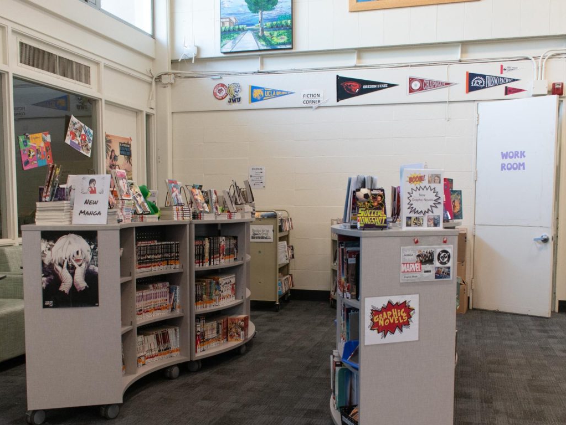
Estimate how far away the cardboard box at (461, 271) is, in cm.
754.7
